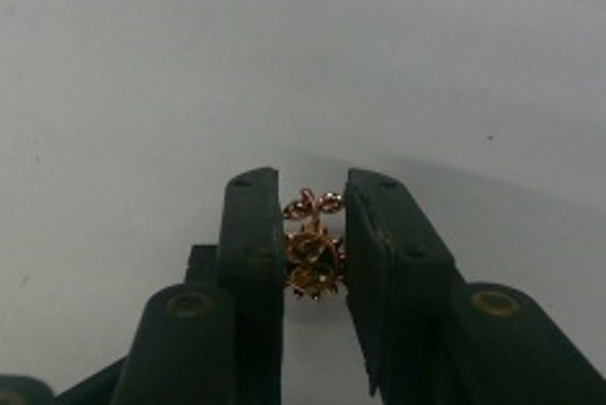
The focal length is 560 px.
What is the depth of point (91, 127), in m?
0.13
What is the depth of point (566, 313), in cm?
11.5
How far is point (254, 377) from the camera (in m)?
0.08
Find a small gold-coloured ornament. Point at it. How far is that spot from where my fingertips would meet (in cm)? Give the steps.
Where the fingertips would meet: at (306, 215), depth ≈ 11.2 cm
Small gold-coloured ornament: at (313, 254), depth ≈ 9.6 cm
Ahead = object depth - fingertip depth = 9.6 - 11.2 = -1.6 cm
Right of the fingertips ≈ 0.0 cm
Down from the fingertips ≈ 0.6 cm
Distance = √(ahead² + right² + down²) = √((-1.6)² + 0.0² + 0.6²) = 1.7 cm
